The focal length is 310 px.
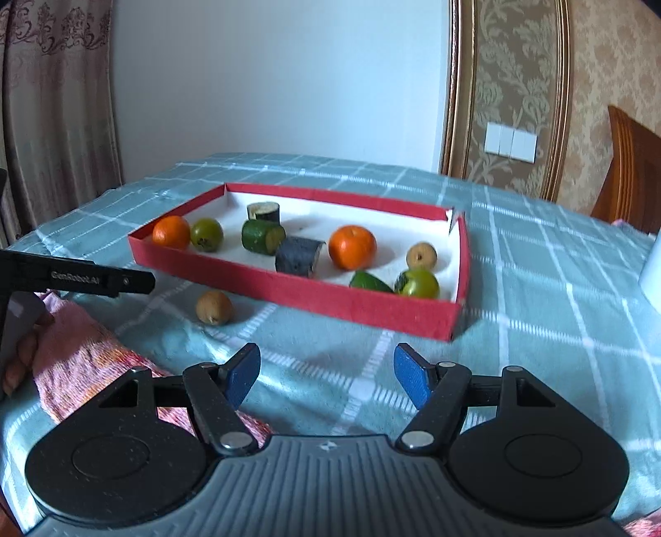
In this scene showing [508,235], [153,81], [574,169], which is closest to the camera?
[508,235]

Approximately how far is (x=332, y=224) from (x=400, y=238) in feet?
0.27

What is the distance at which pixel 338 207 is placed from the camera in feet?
1.24

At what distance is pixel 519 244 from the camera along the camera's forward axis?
1.149 ft

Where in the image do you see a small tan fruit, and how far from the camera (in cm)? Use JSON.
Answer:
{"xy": [422, 255], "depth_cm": 26.6}

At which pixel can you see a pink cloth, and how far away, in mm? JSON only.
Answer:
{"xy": [83, 351], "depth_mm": 157}

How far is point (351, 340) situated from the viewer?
0.684 ft

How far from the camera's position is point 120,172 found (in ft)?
3.38

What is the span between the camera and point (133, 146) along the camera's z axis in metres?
0.98

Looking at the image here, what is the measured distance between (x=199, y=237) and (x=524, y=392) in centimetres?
29.4

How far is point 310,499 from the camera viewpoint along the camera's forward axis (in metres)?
0.04

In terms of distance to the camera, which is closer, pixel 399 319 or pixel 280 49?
pixel 399 319

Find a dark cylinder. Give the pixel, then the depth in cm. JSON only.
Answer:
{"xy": [300, 257], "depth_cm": 25.0}

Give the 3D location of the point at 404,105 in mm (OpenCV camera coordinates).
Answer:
(232, -514, 816)

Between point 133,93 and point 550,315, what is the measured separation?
54.12 inches

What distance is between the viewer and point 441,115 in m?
0.77

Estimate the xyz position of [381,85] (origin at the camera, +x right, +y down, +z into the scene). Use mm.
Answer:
(162, -573, 794)

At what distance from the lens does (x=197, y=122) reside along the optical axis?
3.055 feet

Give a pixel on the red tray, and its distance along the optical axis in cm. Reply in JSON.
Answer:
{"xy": [289, 285], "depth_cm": 21.9}

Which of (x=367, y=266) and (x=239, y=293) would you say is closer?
(x=239, y=293)

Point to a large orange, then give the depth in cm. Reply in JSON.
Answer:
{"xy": [172, 231], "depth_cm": 28.1}

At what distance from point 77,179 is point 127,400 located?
4.107 ft

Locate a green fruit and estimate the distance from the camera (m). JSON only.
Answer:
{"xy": [207, 234], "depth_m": 0.290}
